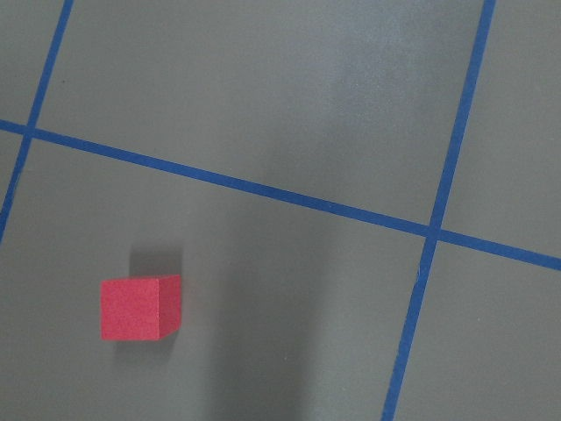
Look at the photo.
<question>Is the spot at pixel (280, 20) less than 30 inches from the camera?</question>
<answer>Yes.</answer>
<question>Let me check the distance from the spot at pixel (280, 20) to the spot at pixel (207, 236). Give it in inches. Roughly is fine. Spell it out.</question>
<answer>Nine inches.</answer>
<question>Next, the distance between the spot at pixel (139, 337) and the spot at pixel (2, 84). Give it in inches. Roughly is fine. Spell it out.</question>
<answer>Twelve inches.</answer>
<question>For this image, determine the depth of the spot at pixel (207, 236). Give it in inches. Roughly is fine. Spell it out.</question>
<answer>Fifteen inches.</answer>
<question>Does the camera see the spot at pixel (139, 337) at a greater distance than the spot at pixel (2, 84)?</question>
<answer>No.</answer>
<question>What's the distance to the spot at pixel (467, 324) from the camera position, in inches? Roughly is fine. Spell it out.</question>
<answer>Fourteen inches.</answer>
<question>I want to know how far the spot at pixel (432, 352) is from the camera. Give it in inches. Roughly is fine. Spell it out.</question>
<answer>Fourteen inches.</answer>
